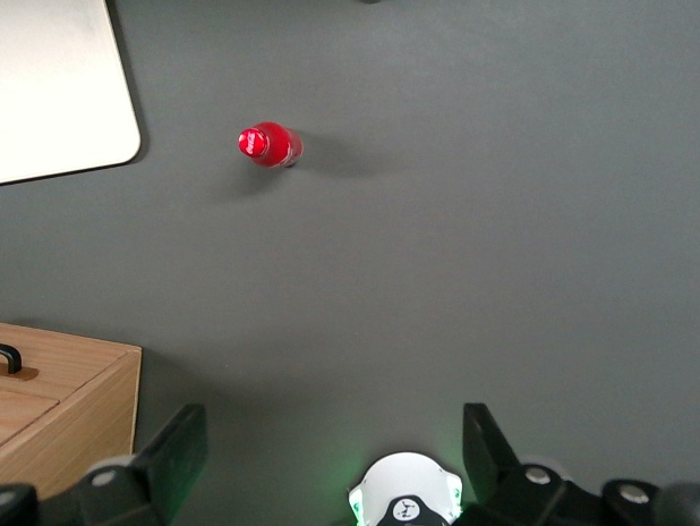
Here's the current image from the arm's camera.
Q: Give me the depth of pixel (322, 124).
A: 605 millimeters.
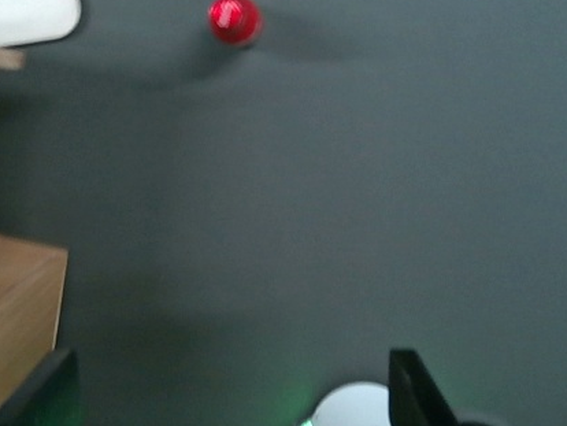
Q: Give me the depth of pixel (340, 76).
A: 648 millimeters.
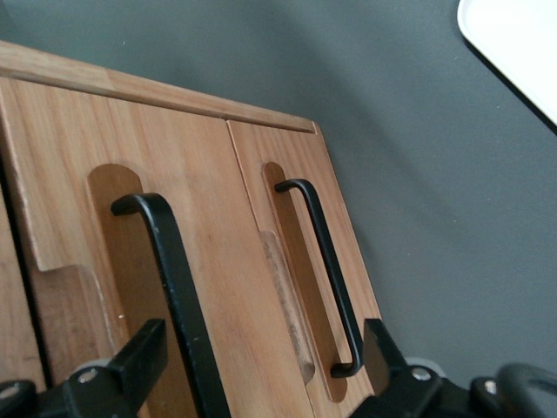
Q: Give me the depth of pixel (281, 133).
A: 327 millimeters.
